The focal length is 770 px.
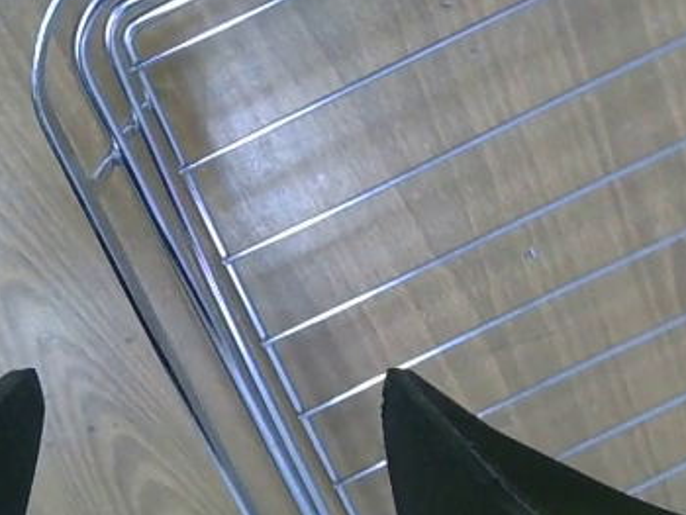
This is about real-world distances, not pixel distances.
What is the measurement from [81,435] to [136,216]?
0.081 meters

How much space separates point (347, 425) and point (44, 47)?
0.543ft

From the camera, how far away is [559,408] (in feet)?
1.006

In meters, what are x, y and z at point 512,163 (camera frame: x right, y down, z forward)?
(0.056, -0.031, 0.269)

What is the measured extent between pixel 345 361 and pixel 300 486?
0.052 metres

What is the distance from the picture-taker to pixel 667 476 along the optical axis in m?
0.332

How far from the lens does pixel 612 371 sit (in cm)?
30.8

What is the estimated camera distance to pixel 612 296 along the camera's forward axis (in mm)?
297

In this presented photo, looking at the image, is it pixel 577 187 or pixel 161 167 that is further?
pixel 577 187

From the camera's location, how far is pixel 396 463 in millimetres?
127

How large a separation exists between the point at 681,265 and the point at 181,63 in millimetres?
197

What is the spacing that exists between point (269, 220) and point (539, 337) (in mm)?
113

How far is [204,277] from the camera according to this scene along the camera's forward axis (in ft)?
0.822

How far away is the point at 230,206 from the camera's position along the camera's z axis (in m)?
0.246

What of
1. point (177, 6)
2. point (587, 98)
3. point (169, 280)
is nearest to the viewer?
point (177, 6)

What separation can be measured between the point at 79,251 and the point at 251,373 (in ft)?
0.239

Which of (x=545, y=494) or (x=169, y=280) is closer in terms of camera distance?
(x=545, y=494)

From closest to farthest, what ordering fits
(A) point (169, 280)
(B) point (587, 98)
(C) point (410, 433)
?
(C) point (410, 433)
(A) point (169, 280)
(B) point (587, 98)

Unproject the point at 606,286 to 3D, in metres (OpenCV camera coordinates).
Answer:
(0.095, 0.011, 0.295)

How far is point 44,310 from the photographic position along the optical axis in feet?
0.783

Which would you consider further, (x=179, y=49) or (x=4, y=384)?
(x=179, y=49)

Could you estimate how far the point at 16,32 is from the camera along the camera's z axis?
21.3 centimetres

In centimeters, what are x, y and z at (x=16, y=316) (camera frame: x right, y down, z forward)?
(-10.5, 1.9, 23.7)
